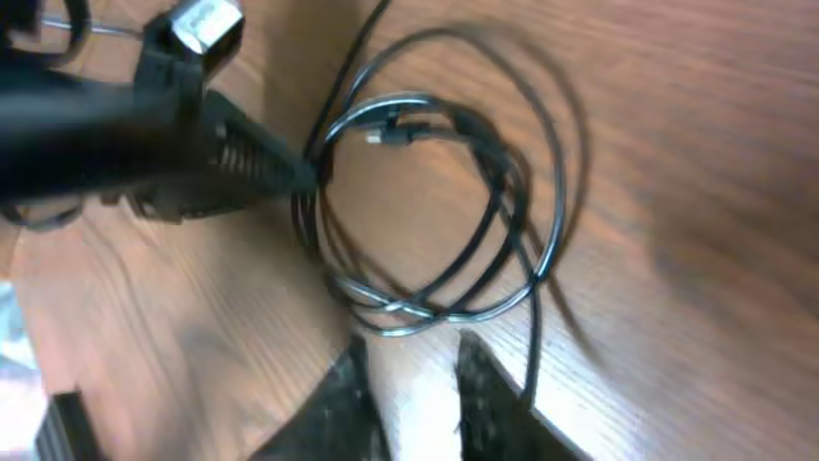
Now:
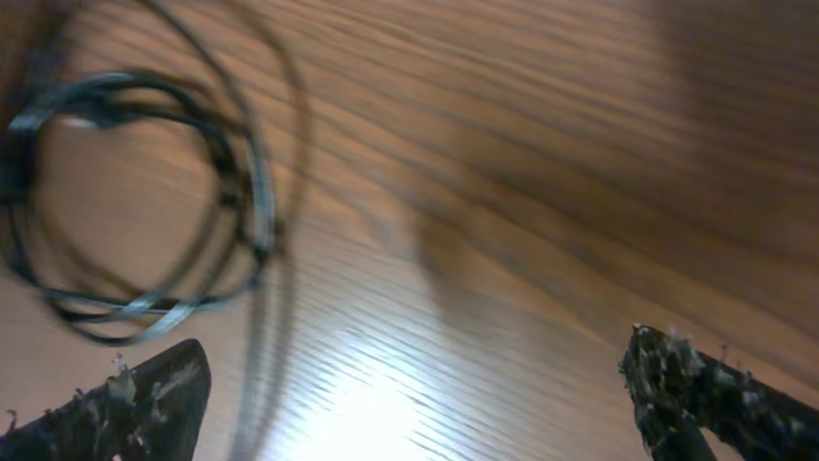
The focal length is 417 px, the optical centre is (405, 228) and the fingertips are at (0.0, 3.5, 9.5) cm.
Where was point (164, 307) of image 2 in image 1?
[423, 311]
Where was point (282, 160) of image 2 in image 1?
[543, 176]
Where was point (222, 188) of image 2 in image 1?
[492, 202]
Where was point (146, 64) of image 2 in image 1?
[430, 89]
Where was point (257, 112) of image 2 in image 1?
[530, 136]
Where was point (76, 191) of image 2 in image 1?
[360, 192]
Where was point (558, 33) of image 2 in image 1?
out of view
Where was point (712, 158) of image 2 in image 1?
out of view
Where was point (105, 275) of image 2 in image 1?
[375, 268]
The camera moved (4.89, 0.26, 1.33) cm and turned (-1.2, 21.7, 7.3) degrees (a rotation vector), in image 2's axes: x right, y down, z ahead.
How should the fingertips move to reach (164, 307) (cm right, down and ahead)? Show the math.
In image 1: (423, 311)
Lens distortion: small
With the camera's turn undone = (423, 311) rotated by (1.2, -21.7, -7.3) degrees = (271, 313)
Parallax in x = 271 - 164 = 107 px
Pixels from centre = 271 - 405 = -134 px
Depth = (focal length · move right - pixels from centre · move ahead) / parallax = (417 · 4.89 - (-134) · 1.33) / 107 = (2039.13 - (-178.22)) / 107 = 2217.35 / 107 = 20.7 cm
Right of the camera ≈ -12.1 cm
Down from the camera ≈ 4.0 cm
From the fingertips = (right, down, depth) - fingertips = (-12.1, 4.0, 20.7) - (0.0, 3.5, 9.5) = (-12.1, 0.5, 11.2) cm
If I closed now, would that point be between the fingertips? no
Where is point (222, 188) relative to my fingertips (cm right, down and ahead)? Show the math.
In image 1: (492, 202)
Lens distortion: small
With the camera's turn undone = (492, 202) rotated by (1.2, -21.7, -7.3) degrees = (328, 193)
Parallax in x = 328 - 222 = 106 px
Pixels from centre = 328 - 405 = -77 px
Depth = (focal length · move right - pixels from centre · move ahead) / parallax = (417 · 4.89 - (-77) · 1.33) / 106 = (2039.13 - (-102.41)) / 106 = 2141.54 / 106 = 20.2 cm
Right of the camera = (x - centre x) · depth / focal length = (222 - 405) · 20.2 / 417 = -8.9 cm
Down from the camera = (y - centre y) · depth / focal length = (188 - 228) · 20.2 / 417 = -1.9 cm
From the fingertips = (right, down, depth) - fingertips = (-8.9, -1.9, 20.2) - (0.0, 3.5, 9.5) = (-8.9, -5.4, 10.7) cm
If I closed now, would that point be between the fingertips? no
